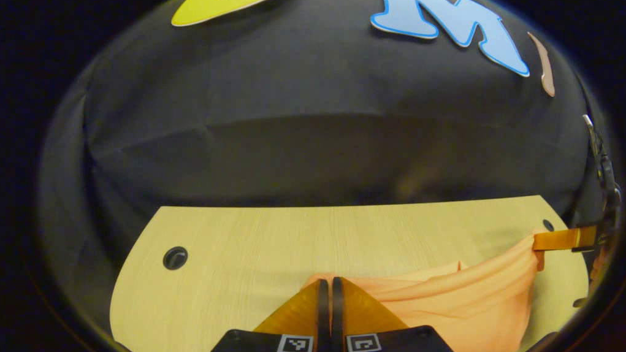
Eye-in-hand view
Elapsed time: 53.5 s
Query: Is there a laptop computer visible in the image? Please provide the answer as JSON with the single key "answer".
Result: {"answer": "no"}
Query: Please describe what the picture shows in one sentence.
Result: The picture shows a wide-angle view of a light wooden table with a peach-orange cloth on it, a gripper in the foreground, another gripper at the right, and a black backdrop with colourful cut-out shapes at the top.
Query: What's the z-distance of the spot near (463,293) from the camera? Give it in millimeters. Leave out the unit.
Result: 166
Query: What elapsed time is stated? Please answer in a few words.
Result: 53.5 s
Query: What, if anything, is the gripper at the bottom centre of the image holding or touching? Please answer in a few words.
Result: A peach-orange cloth
